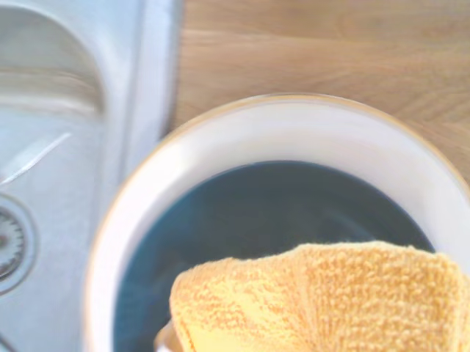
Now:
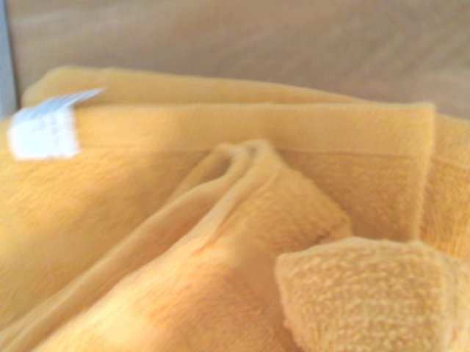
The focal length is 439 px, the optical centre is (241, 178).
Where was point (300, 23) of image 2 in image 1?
[368, 70]
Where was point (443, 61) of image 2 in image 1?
[459, 115]
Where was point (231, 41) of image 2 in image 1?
[319, 73]
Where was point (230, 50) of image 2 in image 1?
[316, 79]
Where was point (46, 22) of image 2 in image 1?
[198, 35]
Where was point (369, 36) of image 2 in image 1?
[412, 88]
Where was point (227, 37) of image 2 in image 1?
[316, 70]
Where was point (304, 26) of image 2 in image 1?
[370, 73]
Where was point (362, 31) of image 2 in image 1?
[409, 84]
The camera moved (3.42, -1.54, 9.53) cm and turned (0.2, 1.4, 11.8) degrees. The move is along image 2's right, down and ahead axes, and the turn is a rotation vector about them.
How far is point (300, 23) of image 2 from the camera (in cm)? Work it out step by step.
Match in image 1: (368, 70)
Lens distortion: small
Without the rotation = (368, 70) rotated by (-0.2, -1.4, -11.8) degrees = (332, 50)
Parallax in x = 332 - 300 = 32 px
Pixels from centre = 332 - 241 = 91 px
Depth = (focal length · move right - pixels from centre · move ahead) / parallax = (439 · 3.42 - 91 · 9.53) / 32 = (1501.38 - 867.23) / 32 = 634.15 / 32 = 19.8 cm
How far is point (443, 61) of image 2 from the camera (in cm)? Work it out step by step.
Match in image 1: (459, 115)
Lens distortion: small
Without the rotation = (459, 115) rotated by (-0.2, -1.4, -11.8) degrees = (429, 76)
Parallax in y = 76 - 61 = 15 px
Pixels from centre = 76 - 178 = -102 px
Depth = (focal length · move down - pixels from centre · move ahead) / parallax = (439 · (-1.54) - (-102) · 9.53) / 15 = (-676.06 - (-972.06)) / 15 = 296 / 15 = 19.7 cm
